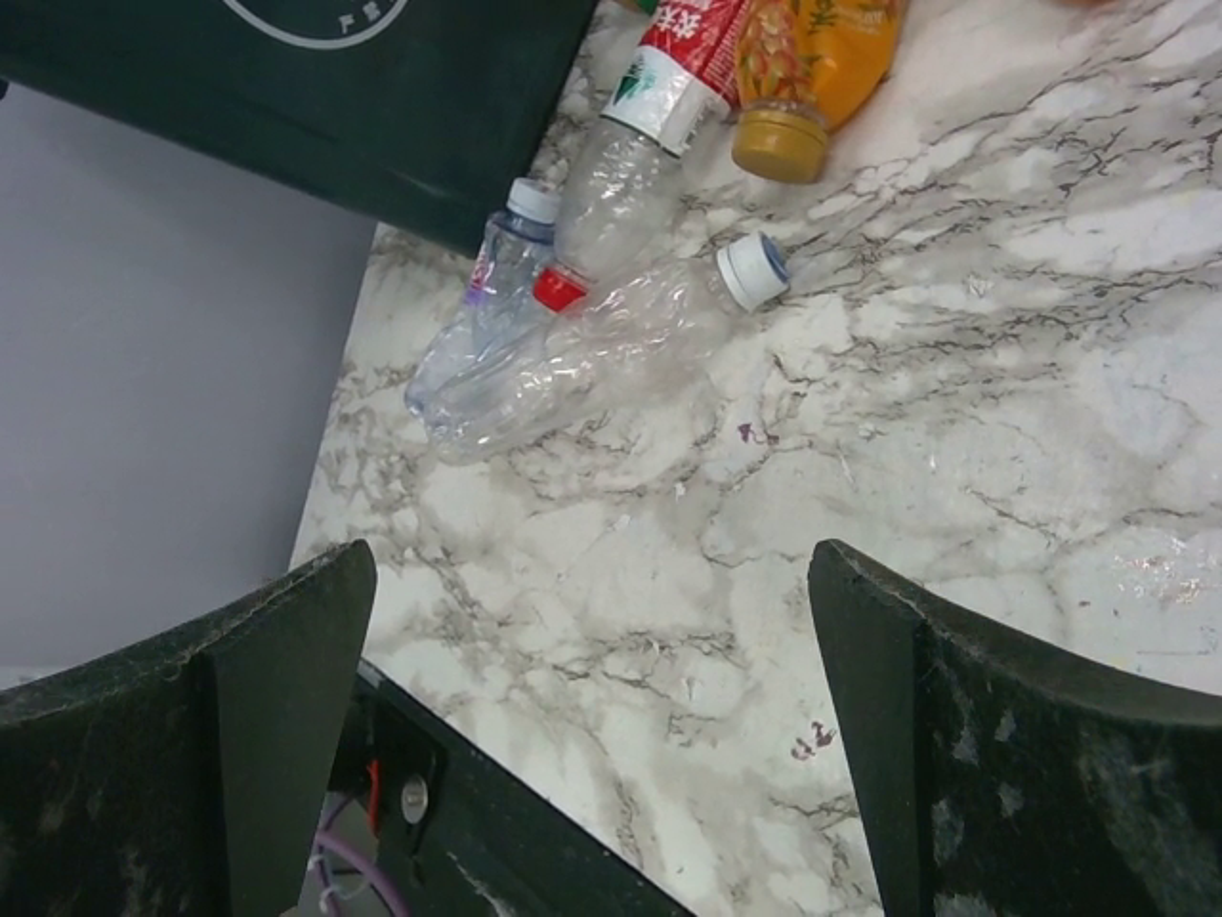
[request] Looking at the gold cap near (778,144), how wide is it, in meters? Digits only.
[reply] 0.040
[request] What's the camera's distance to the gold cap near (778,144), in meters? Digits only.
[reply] 0.323
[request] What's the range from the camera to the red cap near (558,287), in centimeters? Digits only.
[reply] 41.5
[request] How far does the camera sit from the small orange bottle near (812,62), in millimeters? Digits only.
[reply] 312
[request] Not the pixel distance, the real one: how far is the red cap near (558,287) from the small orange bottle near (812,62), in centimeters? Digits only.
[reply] 17.0
